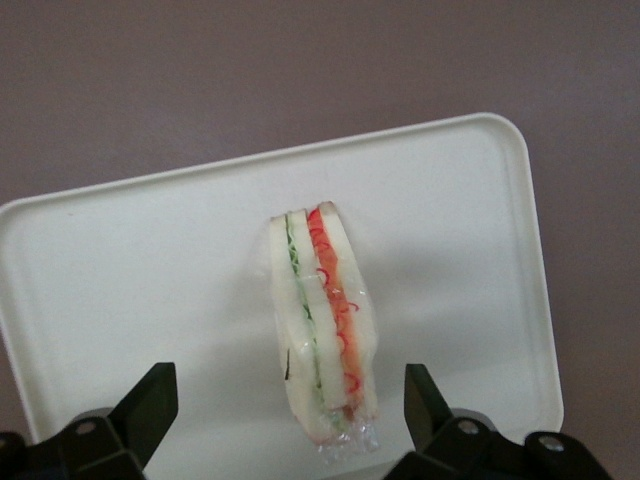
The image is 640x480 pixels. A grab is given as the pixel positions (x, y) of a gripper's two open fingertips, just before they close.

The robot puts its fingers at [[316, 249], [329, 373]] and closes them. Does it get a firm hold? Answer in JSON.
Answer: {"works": false, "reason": "finger_hits_object"}

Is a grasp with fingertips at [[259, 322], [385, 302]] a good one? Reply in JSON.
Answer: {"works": true}

